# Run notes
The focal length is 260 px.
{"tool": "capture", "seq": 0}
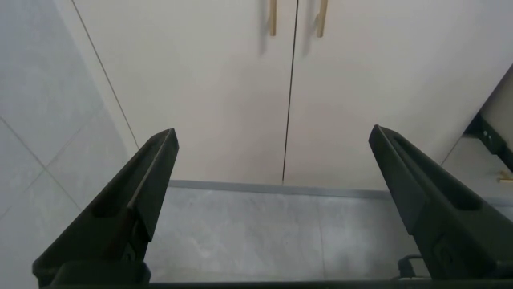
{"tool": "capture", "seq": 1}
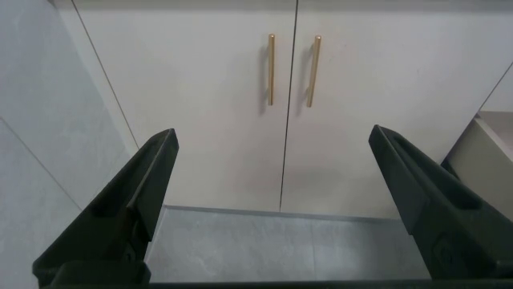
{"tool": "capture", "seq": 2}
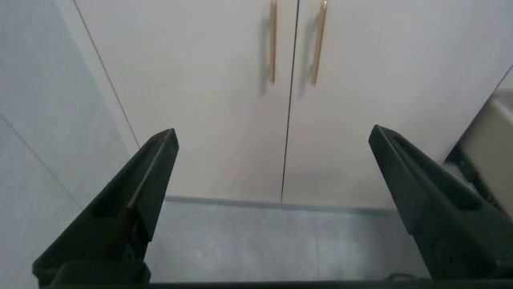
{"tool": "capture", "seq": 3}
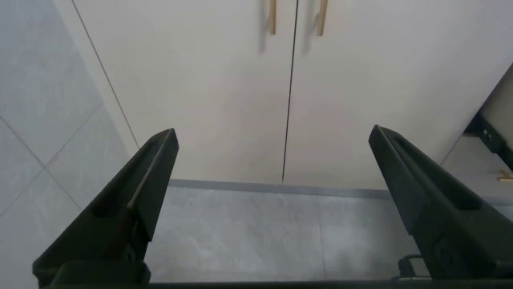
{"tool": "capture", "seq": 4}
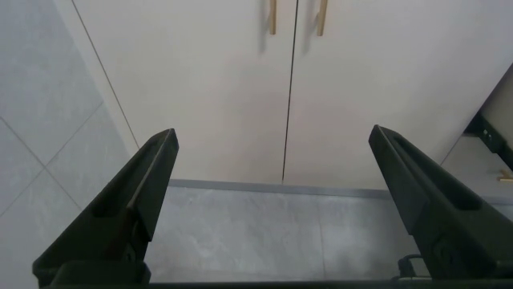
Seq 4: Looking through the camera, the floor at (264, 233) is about 0.762 m away.
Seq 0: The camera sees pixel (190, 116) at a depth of 0.601 m.
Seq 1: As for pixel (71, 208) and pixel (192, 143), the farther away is pixel (192, 143).
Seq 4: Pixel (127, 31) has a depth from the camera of 0.474 m.
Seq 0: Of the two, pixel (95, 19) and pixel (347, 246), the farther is pixel (347, 246).
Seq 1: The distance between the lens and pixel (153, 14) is 0.446 m.
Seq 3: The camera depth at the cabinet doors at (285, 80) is 0.516 m.
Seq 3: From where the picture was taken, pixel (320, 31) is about 0.419 m away.
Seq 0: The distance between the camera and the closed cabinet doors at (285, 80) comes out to 0.515 m.
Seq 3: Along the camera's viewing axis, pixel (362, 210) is 0.801 m out.
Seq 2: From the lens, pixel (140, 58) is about 0.512 m away.
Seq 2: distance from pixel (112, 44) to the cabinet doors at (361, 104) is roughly 0.511 m
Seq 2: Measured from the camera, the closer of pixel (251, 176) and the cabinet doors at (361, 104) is the cabinet doors at (361, 104).
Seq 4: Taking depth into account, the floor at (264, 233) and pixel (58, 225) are 0.499 m apart.
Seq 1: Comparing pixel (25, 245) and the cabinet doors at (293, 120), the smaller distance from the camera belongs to pixel (25, 245).
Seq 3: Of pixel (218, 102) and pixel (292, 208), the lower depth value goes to pixel (218, 102).
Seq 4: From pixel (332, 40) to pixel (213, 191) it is 0.595 m.
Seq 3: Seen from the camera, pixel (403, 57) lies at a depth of 0.459 m.
